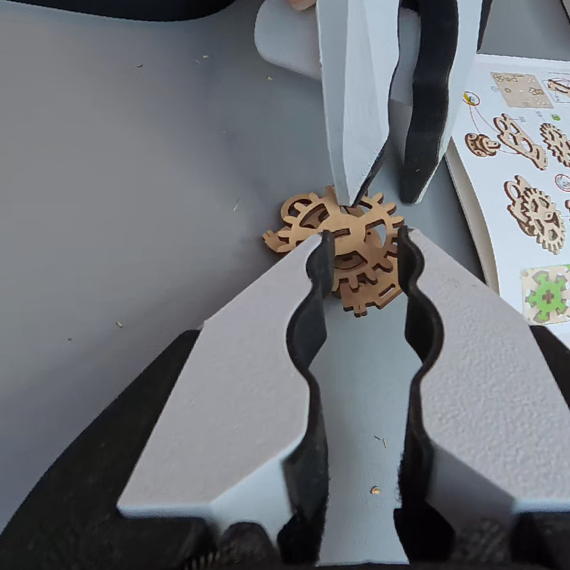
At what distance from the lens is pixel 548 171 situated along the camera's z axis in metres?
0.191

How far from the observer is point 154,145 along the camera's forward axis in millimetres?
192

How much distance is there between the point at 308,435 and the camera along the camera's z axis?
7.4 cm

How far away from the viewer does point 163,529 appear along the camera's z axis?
66mm
